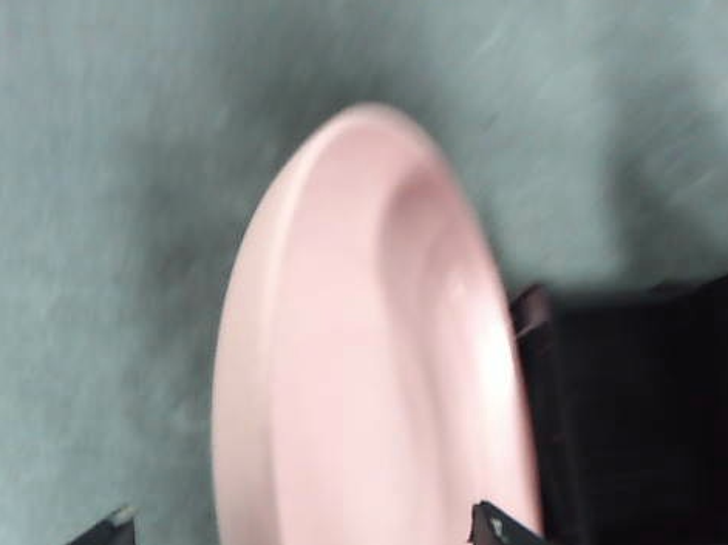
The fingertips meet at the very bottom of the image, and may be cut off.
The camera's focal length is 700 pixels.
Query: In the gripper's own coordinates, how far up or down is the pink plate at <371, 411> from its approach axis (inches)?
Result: 1.3 down
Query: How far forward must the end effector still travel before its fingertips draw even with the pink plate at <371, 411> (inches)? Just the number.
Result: 4.7
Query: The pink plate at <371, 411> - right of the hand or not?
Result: yes
